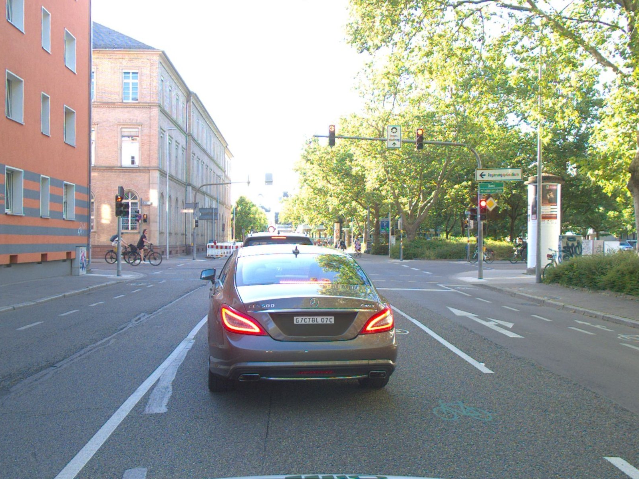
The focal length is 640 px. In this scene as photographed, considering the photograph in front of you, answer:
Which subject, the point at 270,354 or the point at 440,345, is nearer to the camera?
the point at 270,354

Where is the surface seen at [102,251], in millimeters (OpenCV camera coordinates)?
(-14796, 798, 43600)

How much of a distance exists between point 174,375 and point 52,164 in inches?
698

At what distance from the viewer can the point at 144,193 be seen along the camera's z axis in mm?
43825

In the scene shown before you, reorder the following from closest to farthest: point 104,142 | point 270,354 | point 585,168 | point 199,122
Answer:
point 270,354, point 585,168, point 104,142, point 199,122

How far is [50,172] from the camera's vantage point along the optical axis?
22.5 metres

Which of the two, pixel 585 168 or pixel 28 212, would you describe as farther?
pixel 28 212

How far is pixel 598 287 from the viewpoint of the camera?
1887 cm

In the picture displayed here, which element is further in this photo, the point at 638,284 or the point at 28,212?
the point at 28,212

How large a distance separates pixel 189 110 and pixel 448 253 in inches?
996

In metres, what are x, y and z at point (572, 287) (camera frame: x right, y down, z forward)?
(7.88, 1.42, 20.33)

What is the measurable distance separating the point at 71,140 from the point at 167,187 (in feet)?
62.5

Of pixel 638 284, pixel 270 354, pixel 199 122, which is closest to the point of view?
pixel 270 354

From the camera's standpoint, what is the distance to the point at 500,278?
26145 mm

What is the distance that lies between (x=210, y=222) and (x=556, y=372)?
66.8m

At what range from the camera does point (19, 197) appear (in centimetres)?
2021

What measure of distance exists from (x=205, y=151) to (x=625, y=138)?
51.8 m

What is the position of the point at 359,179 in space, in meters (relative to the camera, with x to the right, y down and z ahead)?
(4.03, -5.81, 66.01)

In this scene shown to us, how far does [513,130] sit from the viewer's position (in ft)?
151

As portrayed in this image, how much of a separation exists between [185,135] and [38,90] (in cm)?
3394

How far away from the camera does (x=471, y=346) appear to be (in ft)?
31.2

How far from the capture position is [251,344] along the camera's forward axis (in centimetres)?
562

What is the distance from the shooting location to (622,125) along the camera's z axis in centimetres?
1694
